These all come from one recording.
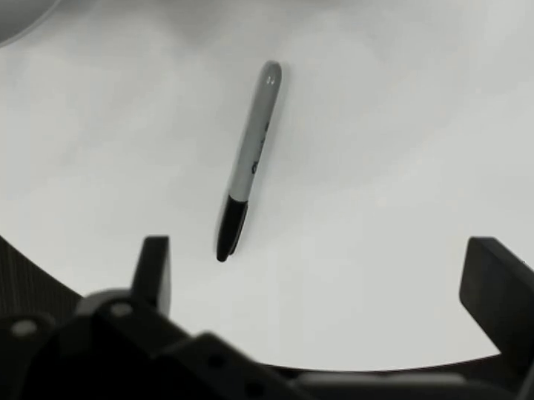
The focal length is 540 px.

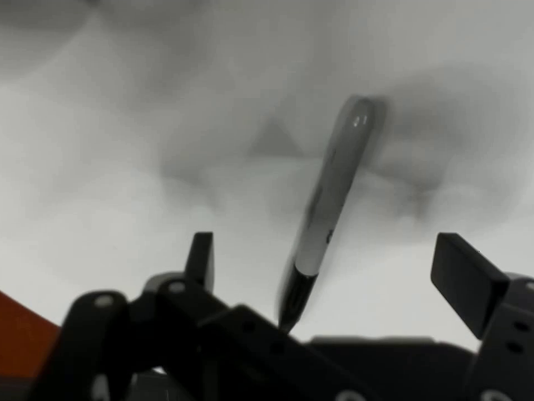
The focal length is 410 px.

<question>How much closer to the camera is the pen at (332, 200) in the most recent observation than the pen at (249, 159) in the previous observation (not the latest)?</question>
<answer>14.8 centimeters</answer>
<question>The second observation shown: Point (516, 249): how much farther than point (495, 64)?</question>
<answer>approximately 5.0 centimeters</answer>
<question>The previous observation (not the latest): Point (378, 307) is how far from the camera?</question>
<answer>approximately 39.5 centimeters</answer>
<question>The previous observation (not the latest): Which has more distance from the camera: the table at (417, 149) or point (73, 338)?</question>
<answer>the table at (417, 149)</answer>
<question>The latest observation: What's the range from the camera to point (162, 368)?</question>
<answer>approximately 11.5 centimeters</answer>
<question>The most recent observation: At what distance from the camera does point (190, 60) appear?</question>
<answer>approximately 14.7 centimeters</answer>
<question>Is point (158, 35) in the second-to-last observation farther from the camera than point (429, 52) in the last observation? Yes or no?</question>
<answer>yes</answer>
